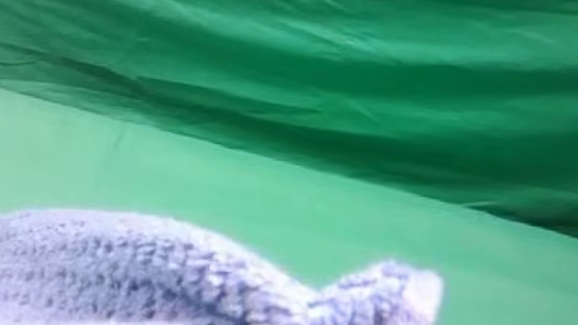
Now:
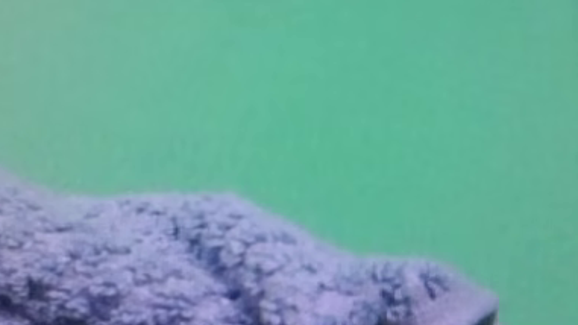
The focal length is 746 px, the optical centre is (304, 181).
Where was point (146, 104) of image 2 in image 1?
out of view
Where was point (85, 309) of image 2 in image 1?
out of view
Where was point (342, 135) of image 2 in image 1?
out of view
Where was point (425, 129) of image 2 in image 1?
out of view
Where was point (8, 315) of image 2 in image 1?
out of view
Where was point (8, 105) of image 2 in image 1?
out of view
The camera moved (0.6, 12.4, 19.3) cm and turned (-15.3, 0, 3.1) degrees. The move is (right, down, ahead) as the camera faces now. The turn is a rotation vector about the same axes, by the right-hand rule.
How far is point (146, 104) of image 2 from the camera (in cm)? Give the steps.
Match in image 1: out of view, so can't triangulate
Estimated depth ~ 21.1 cm
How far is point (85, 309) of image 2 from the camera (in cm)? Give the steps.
Match in image 1: out of view, so can't triangulate
Estimated depth ~ 15.1 cm
